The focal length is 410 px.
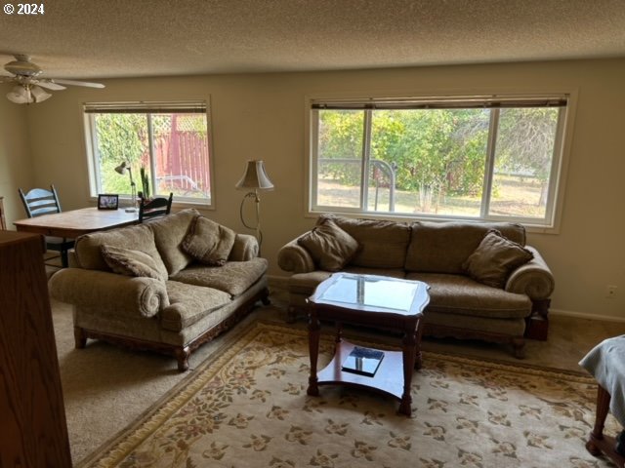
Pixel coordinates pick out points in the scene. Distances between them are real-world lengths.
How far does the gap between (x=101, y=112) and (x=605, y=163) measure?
5438 millimetres

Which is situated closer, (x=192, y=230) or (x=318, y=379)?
(x=318, y=379)

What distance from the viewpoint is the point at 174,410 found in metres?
2.30

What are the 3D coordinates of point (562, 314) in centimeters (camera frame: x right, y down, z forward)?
(233, 75, 378)

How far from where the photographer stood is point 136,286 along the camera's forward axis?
8.43 feet

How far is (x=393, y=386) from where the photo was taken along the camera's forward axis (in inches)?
95.7

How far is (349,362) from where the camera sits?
8.71ft

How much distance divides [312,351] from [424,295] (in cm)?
81

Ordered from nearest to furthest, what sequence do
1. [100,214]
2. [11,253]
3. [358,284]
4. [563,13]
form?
[11,253], [563,13], [358,284], [100,214]

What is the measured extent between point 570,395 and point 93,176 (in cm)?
552

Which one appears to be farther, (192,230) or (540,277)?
(192,230)

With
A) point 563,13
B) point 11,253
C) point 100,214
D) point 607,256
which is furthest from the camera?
point 100,214

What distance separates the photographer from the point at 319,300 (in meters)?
2.48

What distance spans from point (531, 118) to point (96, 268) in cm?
383

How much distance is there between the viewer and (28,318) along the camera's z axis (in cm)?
91

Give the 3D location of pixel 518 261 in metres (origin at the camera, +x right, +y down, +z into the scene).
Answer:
(1.61, 0.22, 3.18)

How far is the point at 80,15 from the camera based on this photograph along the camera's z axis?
228 cm

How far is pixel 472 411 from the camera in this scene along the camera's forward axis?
2330 millimetres

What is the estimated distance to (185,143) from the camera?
4.79 m

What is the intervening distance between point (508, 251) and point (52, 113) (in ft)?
18.3

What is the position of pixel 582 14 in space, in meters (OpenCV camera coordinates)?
(1.47, -1.20, 2.21)

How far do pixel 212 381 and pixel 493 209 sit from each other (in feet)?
9.88

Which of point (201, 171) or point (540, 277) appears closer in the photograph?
point (540, 277)
